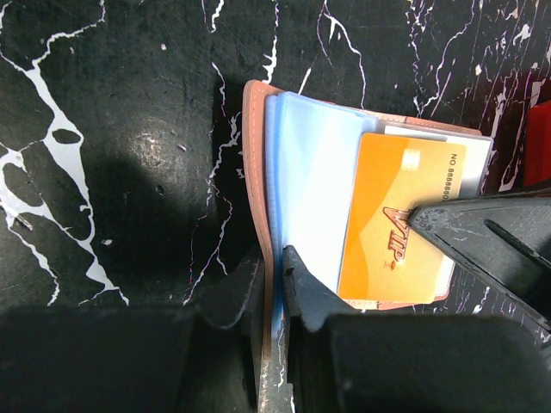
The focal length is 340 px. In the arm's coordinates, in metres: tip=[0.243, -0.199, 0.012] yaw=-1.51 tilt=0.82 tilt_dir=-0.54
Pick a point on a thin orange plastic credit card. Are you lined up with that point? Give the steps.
Thin orange plastic credit card: pixel (391, 264)
Where the gripper would land, going straight down: (265, 249)
Error right in the picture ≈ 0.062 m
Error up in the picture ≈ -0.013 m
Picture right, in the arm's axes = (cos(yaw), sin(yaw)) = (cos(-1.51), sin(-1.51)) = (0.061, -0.998)
Picture up, in the arm's axes = (-sin(yaw), cos(yaw)) = (0.998, 0.061)
Move = error right * picture right + error up * picture up = 0.062 * (0.061, -0.998) + (-0.013) * (0.998, 0.061) = (-0.009, -0.063) m
New position = tip + move = (0.243, -0.199) + (-0.009, -0.063) = (0.234, -0.262) m
Distance to move = sqrt((-0.009)^2 + (-0.063)^2) = 0.064 m
Lined up (within 0.02 m)? 0.064 >= 0.02, so no
